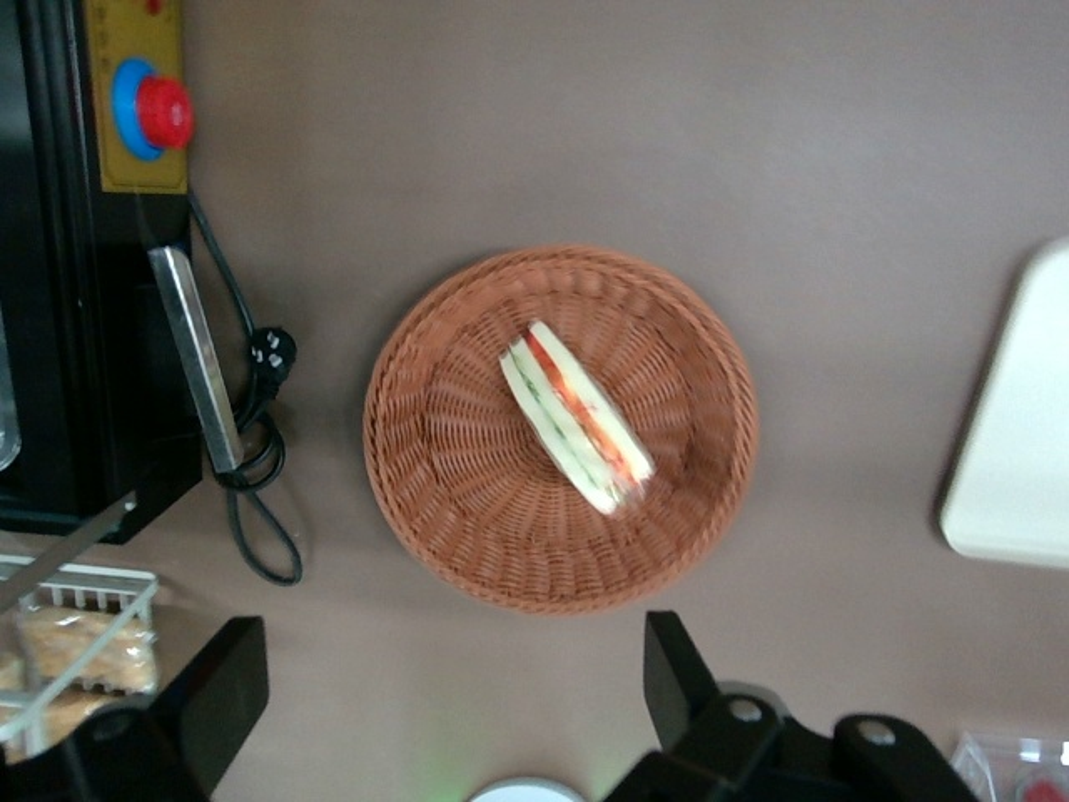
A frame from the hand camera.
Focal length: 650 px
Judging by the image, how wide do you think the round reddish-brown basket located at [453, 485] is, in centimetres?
about 29.1 cm
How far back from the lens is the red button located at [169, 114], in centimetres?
about 39.8 cm
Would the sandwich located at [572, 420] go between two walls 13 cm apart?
yes
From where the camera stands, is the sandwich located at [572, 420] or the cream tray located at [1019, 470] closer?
the sandwich
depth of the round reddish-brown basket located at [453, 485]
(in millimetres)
about 538 mm
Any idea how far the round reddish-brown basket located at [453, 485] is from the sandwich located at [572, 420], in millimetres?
about 147 mm
